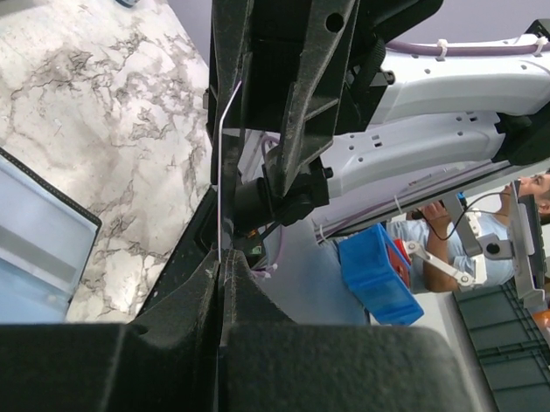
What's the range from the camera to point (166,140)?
459mm, roughly.
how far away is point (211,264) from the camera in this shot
Depth: 121mm.
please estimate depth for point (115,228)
About 328mm.
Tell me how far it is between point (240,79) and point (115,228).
That's roughly 218mm.
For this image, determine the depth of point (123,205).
The depth is 348mm.
